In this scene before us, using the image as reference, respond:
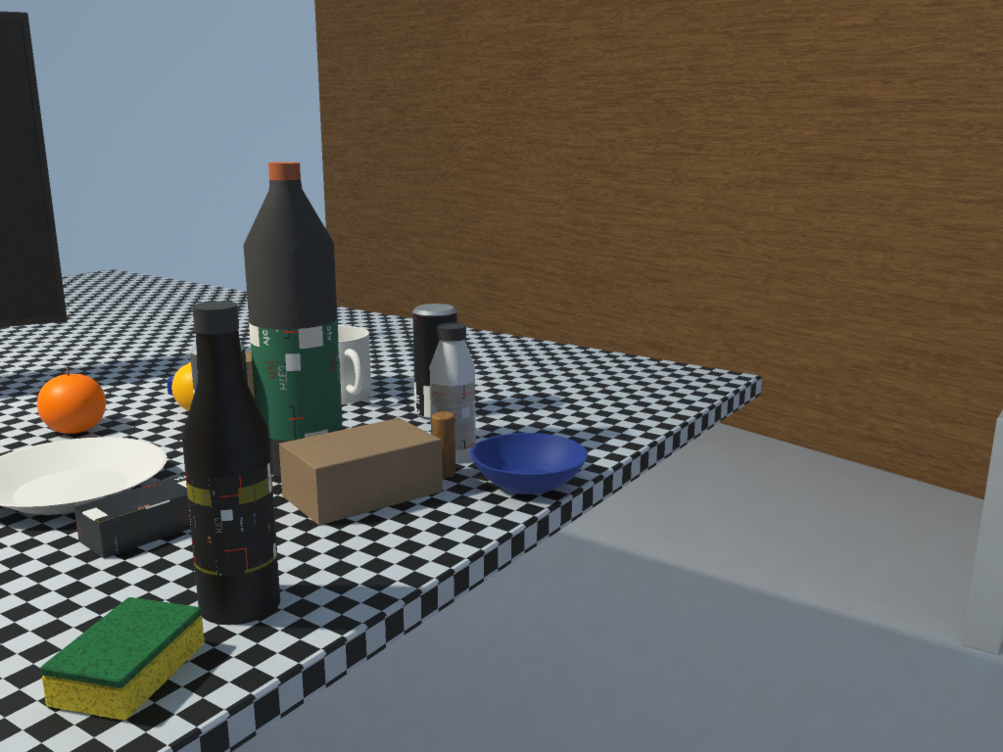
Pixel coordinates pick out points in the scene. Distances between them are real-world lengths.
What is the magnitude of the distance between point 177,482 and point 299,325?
7.30 inches

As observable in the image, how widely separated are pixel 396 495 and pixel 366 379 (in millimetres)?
348

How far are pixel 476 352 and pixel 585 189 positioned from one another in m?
3.03

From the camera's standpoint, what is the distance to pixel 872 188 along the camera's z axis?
10.862 ft

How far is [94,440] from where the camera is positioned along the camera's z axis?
39.00 inches

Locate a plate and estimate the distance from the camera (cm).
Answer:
(74, 473), 95.1 cm

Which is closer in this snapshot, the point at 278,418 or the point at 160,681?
the point at 160,681

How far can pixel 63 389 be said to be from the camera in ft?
3.44

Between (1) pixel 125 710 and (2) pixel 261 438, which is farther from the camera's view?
(2) pixel 261 438

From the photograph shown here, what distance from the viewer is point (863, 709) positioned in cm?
209.3

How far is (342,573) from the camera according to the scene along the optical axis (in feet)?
2.48

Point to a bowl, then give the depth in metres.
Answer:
(528, 459), 0.973 metres

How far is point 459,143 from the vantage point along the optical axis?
4.93m

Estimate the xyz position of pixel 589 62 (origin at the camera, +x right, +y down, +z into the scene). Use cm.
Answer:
(39.2, -140.2, 417.4)

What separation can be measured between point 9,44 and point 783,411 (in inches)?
126.05

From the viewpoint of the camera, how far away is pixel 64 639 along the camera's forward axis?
66.1cm

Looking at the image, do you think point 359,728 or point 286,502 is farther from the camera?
point 359,728

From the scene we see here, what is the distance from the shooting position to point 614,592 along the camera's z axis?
2594 millimetres

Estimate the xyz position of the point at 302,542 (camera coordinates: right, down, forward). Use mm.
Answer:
(-173, 145, 809)
